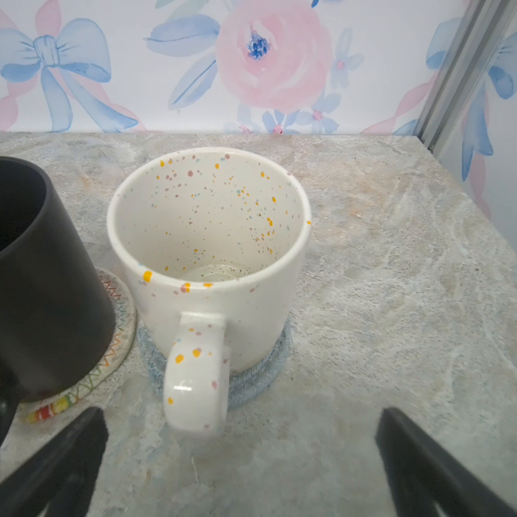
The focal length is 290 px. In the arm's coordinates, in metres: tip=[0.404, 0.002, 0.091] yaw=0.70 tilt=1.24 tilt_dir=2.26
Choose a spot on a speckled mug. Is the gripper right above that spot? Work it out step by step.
Speckled mug: pixel (208, 219)
Where the gripper would land: (242, 477)
Error right in the picture: about -0.025 m
Error up in the picture: about 0.114 m
Picture right, in the arm's axes = (cos(yaw), sin(yaw)) = (cos(0.70), sin(0.70)) = (0.765, 0.644)
Picture up, in the arm's axes = (-sin(yaw), cos(yaw)) = (-0.644, 0.765)
Move = error right * picture right + error up * picture up = -0.025 * (0.765, 0.644) + 0.114 * (-0.644, 0.765) = (-0.093, 0.071) m
Goal = tip + move = (0.404, 0.002) + (-0.093, 0.071) = (0.311, 0.073) m
Distance to move = sqrt((-0.093)^2 + 0.071^2) = 0.117 m
Lined up (within 0.02 m)? 0.117 >= 0.02, so no
